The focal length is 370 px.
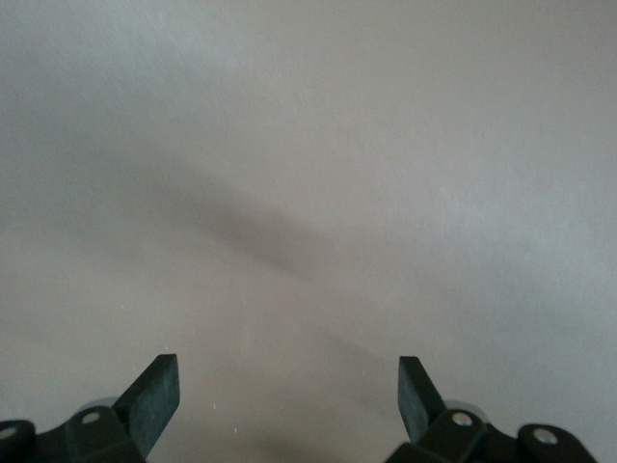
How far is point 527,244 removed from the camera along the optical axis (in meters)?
0.250

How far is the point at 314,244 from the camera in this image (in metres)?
0.253

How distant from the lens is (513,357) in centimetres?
26.9

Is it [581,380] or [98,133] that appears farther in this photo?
[581,380]

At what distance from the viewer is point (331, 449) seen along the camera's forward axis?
0.954 feet

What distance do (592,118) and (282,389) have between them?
0.276 meters

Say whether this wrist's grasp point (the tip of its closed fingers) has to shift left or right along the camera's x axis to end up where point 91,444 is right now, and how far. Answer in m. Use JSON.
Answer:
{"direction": "left", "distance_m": 0.046}

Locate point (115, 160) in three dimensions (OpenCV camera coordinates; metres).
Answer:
(-0.128, -0.049, 0.242)

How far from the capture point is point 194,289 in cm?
26.2

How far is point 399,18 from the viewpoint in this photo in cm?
22.0

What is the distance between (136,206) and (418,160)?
188 mm

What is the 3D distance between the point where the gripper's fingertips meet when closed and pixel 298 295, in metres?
0.099

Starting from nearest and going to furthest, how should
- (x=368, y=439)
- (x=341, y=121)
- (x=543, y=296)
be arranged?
(x=341, y=121)
(x=543, y=296)
(x=368, y=439)

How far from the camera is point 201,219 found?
250 millimetres

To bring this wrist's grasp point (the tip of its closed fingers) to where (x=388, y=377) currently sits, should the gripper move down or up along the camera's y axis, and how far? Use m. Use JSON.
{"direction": "down", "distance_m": 0.043}

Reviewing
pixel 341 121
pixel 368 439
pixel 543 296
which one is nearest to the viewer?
pixel 341 121

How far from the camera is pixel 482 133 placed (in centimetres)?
23.4

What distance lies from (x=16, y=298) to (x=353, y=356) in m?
0.245

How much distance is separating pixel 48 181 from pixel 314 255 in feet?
0.602

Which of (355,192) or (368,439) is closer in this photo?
(355,192)

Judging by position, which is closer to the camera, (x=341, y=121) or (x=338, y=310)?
(x=341, y=121)

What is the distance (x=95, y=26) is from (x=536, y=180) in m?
0.291

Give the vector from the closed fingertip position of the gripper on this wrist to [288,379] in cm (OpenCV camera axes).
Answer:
(-0.7, 4.5, 11.2)

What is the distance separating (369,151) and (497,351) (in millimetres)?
171

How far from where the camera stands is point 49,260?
0.258 metres

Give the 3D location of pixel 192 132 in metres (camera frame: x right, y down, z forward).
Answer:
(-0.076, -0.066, 0.237)

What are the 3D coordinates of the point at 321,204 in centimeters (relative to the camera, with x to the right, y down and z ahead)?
(0.7, -2.1, 24.6)
